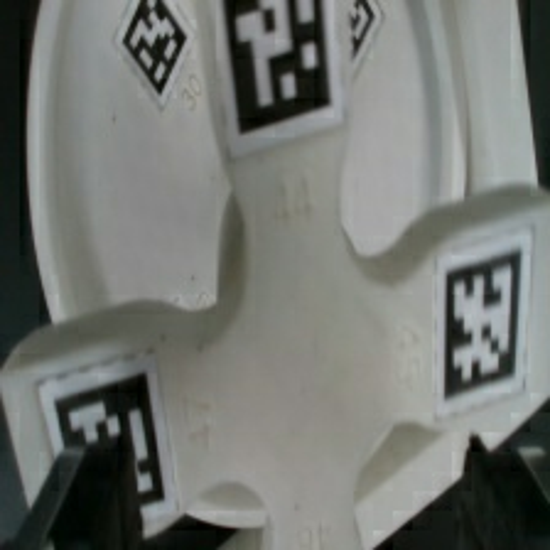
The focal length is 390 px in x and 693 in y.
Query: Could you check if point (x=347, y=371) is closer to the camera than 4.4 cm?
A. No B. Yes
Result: A
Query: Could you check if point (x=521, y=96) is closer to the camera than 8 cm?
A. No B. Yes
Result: A
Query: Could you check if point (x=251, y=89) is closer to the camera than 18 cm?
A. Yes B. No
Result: A
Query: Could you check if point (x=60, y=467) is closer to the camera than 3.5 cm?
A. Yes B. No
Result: B
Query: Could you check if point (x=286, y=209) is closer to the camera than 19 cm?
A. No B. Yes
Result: B
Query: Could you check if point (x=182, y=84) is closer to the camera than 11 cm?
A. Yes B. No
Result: B
